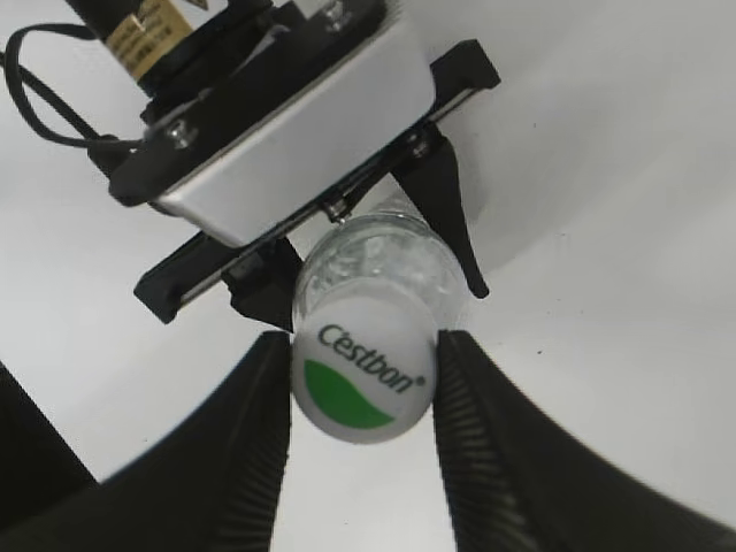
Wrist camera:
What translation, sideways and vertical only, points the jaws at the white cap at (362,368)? 0.1 centimeters left and 0.9 centimeters up
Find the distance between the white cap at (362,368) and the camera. Approx. 10.7 centimeters
